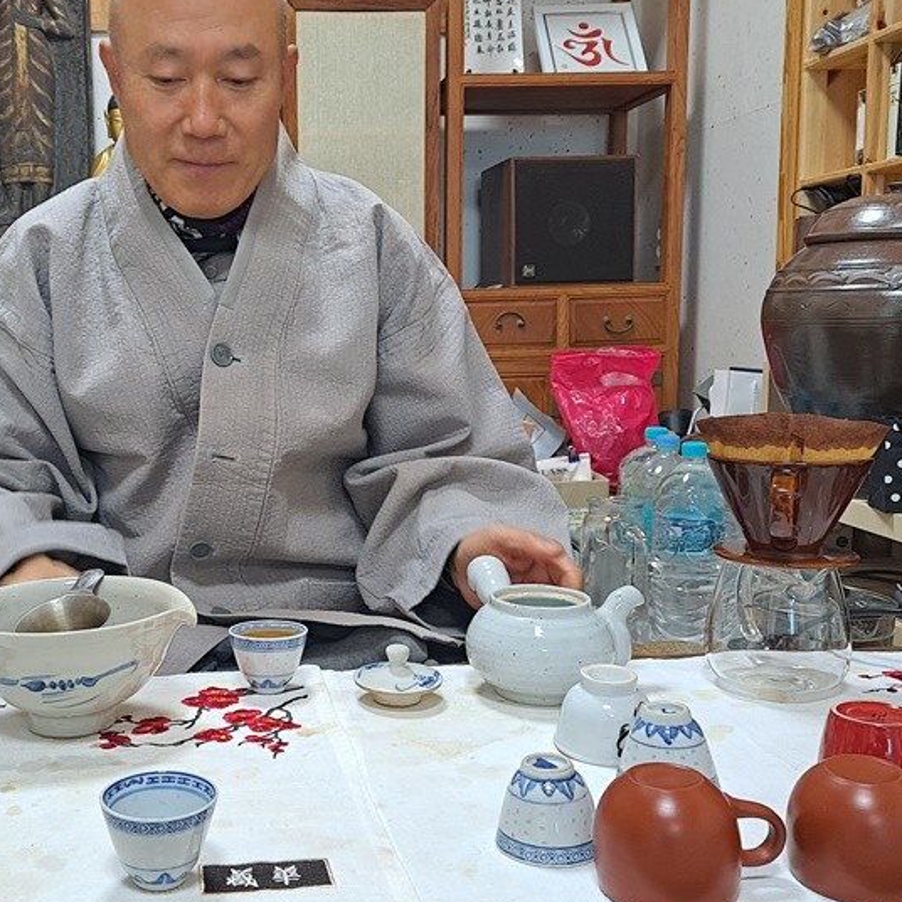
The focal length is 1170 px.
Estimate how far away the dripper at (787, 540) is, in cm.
88.6
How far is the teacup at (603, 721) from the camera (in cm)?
79.2
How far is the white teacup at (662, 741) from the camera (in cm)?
71.5
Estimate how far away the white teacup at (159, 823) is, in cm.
60.2
